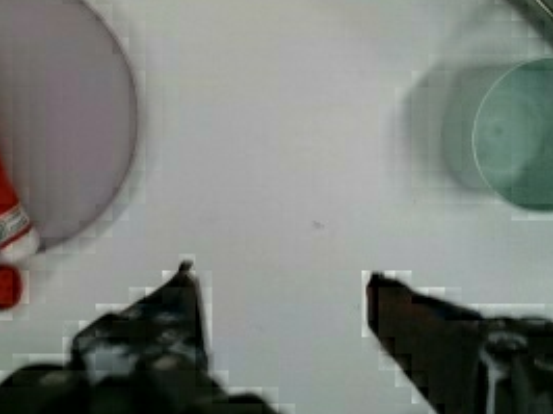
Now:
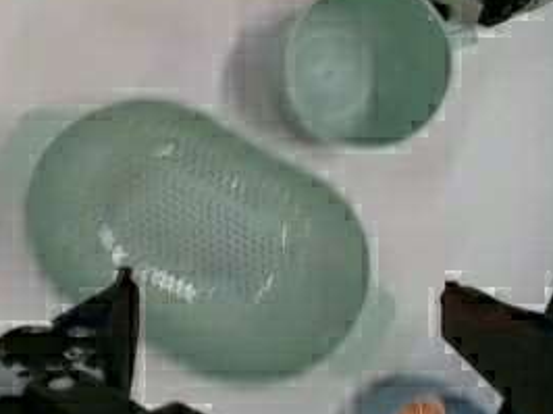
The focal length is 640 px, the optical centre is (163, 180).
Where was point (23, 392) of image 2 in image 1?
on the gripper
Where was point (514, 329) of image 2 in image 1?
on the gripper
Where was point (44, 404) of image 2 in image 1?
on the gripper
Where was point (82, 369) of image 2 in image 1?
on the gripper
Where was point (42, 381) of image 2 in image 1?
on the gripper
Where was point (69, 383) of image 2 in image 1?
on the gripper
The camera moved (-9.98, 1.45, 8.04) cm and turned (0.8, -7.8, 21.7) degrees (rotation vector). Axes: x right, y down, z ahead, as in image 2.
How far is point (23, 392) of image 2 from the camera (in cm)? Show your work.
Same point in image 1: it moves with the camera, so can't triangulate
Estimated depth ≈ 10.2 cm
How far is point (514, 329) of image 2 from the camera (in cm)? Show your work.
Same point in image 1: it moves with the camera, so can't triangulate
Estimated depth ≈ 14.2 cm
